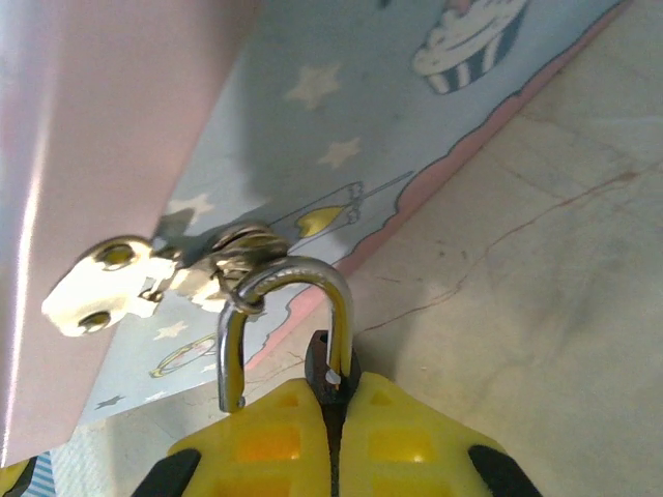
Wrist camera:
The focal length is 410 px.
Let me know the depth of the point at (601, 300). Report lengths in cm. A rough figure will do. 7
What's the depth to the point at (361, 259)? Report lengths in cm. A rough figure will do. 10
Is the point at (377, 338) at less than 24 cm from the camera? yep
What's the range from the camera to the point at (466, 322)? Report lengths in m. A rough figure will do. 0.09
